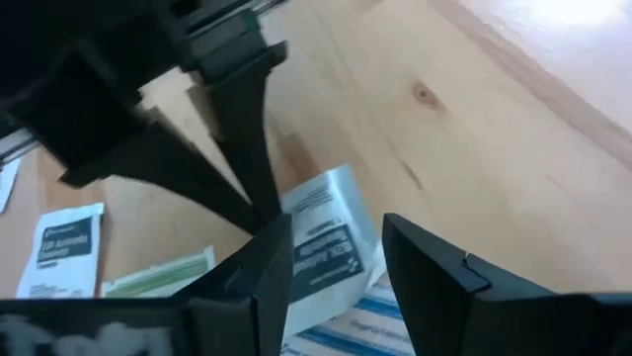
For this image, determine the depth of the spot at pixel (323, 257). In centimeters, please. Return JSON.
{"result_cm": 12.9}
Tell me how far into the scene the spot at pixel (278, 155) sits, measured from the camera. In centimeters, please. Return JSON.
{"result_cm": 15.9}
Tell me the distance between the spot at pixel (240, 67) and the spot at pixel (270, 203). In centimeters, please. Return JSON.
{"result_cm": 6.0}
